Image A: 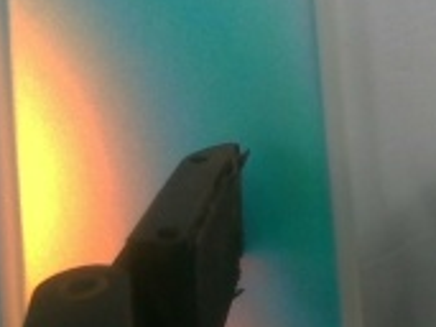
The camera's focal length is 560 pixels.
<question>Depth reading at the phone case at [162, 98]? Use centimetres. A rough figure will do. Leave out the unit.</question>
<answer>12</answer>
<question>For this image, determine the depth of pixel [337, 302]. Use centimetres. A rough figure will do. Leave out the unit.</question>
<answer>11</answer>
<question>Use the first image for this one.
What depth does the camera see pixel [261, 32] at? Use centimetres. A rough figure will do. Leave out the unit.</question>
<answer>11</answer>
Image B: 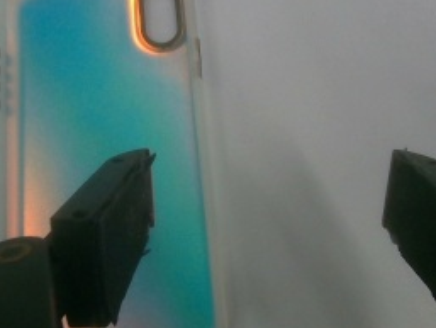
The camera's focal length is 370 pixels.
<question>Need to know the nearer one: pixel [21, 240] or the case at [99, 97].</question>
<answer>pixel [21, 240]</answer>
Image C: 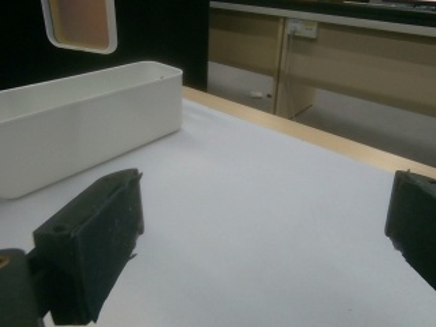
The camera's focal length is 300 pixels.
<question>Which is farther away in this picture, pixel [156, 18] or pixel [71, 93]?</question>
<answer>pixel [156, 18]</answer>
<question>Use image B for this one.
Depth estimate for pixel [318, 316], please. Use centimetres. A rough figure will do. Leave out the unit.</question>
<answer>13</answer>
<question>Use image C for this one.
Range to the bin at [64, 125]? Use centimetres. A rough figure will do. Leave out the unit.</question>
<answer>35</answer>
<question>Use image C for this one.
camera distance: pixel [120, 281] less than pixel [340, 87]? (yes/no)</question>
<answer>Yes</answer>
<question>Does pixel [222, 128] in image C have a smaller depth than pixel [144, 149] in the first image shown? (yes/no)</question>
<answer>No</answer>
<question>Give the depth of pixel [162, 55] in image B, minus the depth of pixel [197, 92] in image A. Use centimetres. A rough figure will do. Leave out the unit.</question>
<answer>3</answer>
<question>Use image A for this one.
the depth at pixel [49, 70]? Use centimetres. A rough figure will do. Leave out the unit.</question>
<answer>12</answer>
